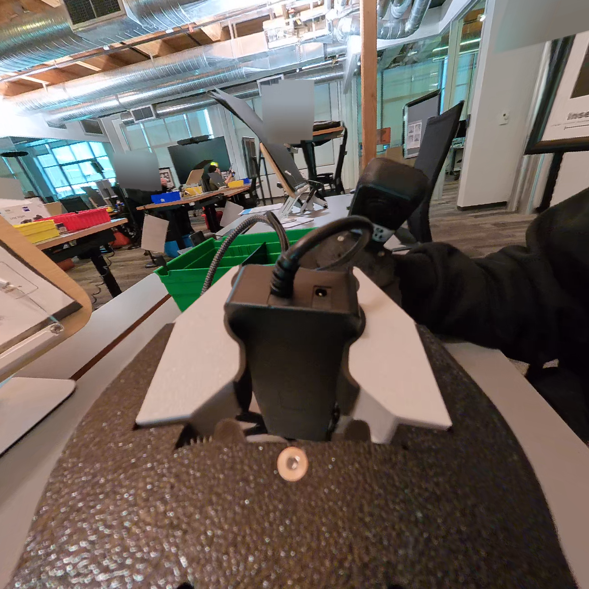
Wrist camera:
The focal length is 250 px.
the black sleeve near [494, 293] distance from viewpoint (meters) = 0.302
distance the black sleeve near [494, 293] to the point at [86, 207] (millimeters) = 6646
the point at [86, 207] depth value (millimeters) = 4952
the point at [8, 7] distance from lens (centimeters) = 322.3
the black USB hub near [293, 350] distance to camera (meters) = 0.091
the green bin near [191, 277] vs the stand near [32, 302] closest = stand
